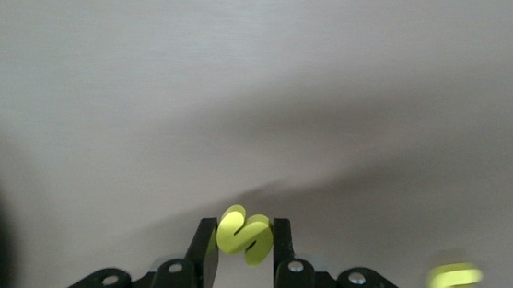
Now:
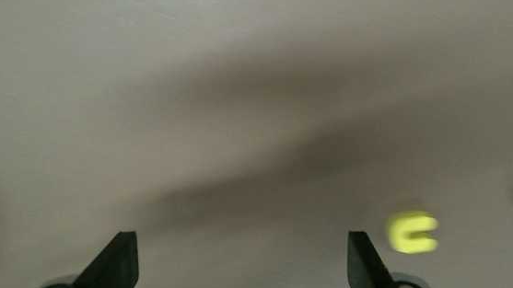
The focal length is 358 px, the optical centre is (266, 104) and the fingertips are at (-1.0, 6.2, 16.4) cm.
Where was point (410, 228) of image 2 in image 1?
[452, 281]
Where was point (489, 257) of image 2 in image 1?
out of view
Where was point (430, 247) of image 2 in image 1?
out of view
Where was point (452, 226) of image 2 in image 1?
[498, 279]
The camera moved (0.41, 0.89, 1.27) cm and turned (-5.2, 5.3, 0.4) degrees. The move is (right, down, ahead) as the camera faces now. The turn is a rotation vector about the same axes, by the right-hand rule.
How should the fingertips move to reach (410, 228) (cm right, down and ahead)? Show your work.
In image 1: (452, 281)
Lens distortion: small
Corrected for the turn = (452, 281) rotated by (5.2, -5.3, -0.4) degrees = (407, 235)
Disparity in y = 235 − 228 = 7 px, too small to triangulate
Depth by eye ≈ 21.2 cm
Right of the camera = (x − centre x) × depth ÷ focal length = (410 − 266) × 21.2 ÷ 358 = 8.5 cm
Down from the camera = (y − centre y) × depth ÷ focal length = (228 − 104) × 21.2 ÷ 358 = 7.3 cm
From the fingertips = (right, down, depth) − fingertips = (8.5, 7.3, 21.2) − (-1.0, 6.2, 16.4) = (9.5, 1.1, 4.8) cm
Between the fingers? no
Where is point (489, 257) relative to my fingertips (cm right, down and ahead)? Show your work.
In image 1: out of view, so can't triangulate
Depth by eye ≈ 22.6 cm
Right of the camera ≈ 14.3 cm
Down from the camera ≈ 9.8 cm
From the fingertips = (right, down, depth) − fingertips = (14.3, 9.8, 22.6) − (-1.0, 6.2, 16.4) = (15.3, 3.6, 6.2) cm
Between the fingers? no
